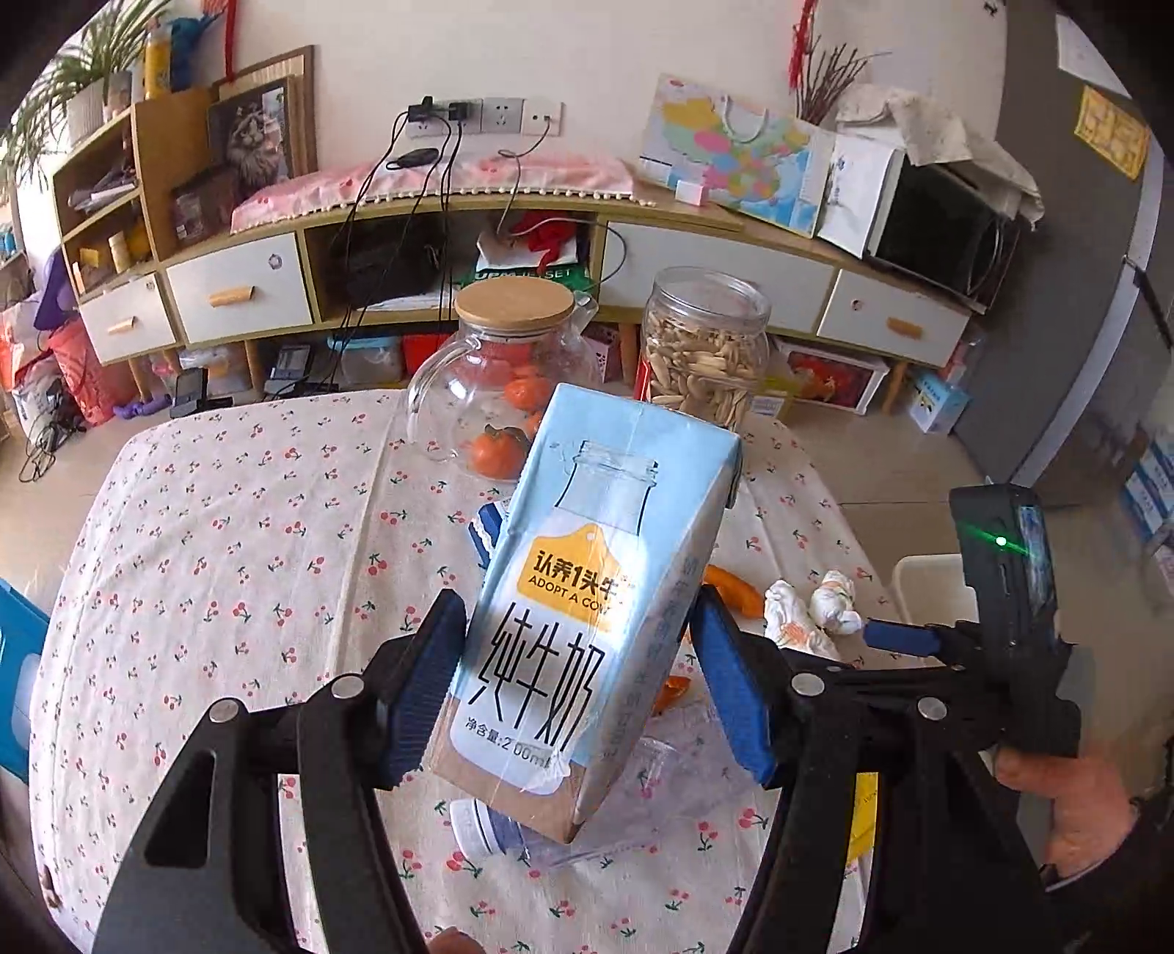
How much distance separates the camera from the light blue milk carton? Give it in meters.
=> 0.105 m.
Tell me if the light blue milk carton would slide into a 0.07 m opening without touching the sides.
=> Yes.
